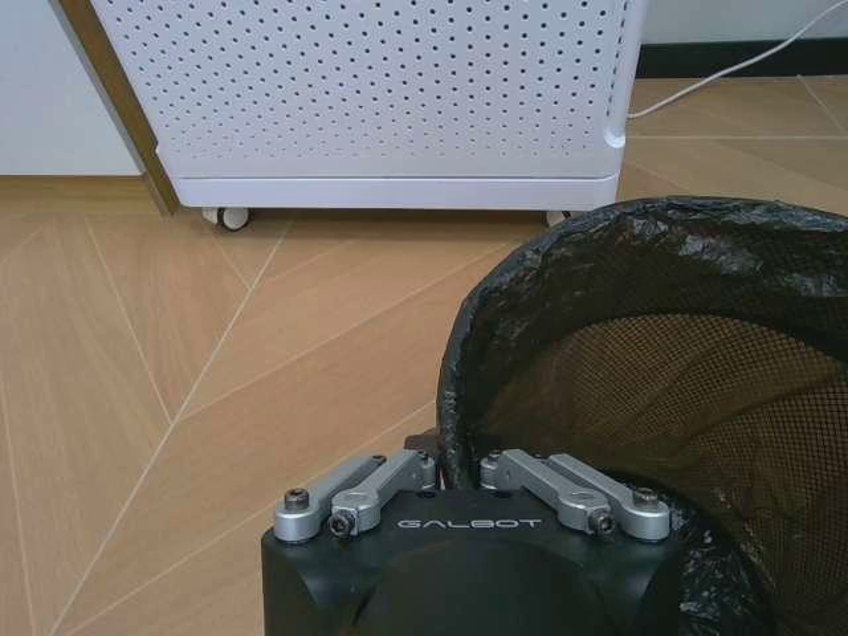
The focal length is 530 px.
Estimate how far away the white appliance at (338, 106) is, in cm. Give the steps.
True size ≈ 54.9 cm
Edges: (142, 106), (628, 106)
Size in pixels = 628 - 142 = 486 px
Depth = focal length * true size / size in pixels = 530 * 54.9 / 486 = 59.9 cm
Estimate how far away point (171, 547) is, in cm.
44.4
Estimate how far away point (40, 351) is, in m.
0.609
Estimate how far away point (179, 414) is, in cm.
54.1
